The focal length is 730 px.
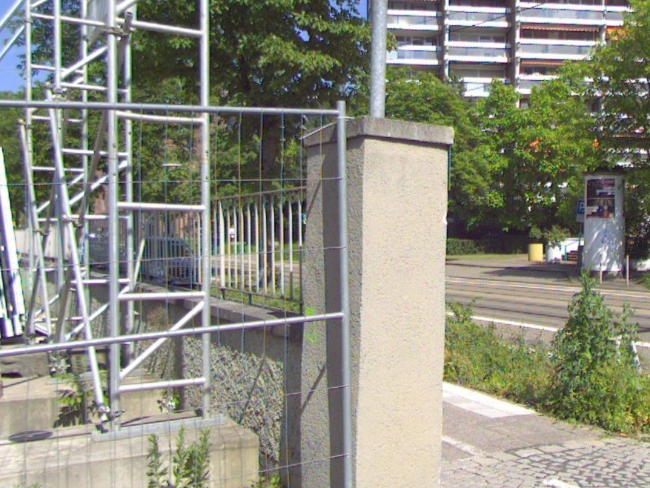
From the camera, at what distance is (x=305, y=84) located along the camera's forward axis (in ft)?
49.2

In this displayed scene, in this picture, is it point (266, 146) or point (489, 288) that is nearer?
point (266, 146)

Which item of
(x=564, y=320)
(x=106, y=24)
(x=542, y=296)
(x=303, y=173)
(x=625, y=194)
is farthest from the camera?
(x=625, y=194)

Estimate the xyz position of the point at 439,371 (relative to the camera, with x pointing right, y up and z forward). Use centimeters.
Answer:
(131, -139, 816)

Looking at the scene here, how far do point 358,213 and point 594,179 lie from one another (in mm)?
25978

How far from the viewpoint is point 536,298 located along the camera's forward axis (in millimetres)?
17163

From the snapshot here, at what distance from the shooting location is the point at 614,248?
27.2 m

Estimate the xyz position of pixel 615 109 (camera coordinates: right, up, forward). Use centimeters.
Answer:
(1104, 492, 2680)

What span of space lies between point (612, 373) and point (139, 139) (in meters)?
19.7

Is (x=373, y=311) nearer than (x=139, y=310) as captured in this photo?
Yes

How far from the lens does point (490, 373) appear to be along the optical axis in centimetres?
791

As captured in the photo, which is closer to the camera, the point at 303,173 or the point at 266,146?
the point at 303,173

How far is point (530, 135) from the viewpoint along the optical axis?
46.0 m

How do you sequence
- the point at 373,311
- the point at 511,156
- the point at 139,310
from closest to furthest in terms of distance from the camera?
the point at 373,311
the point at 139,310
the point at 511,156

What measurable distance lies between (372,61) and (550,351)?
13.2 ft

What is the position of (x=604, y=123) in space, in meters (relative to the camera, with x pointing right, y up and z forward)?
(10.42, 4.31, 26.28)

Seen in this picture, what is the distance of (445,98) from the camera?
3948 centimetres

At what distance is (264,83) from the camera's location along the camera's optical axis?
47.0 feet

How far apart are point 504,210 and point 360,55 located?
48610 mm

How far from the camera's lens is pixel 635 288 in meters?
20.0

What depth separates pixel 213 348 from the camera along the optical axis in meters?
5.09

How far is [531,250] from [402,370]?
1420 inches

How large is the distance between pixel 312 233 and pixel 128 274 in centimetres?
434
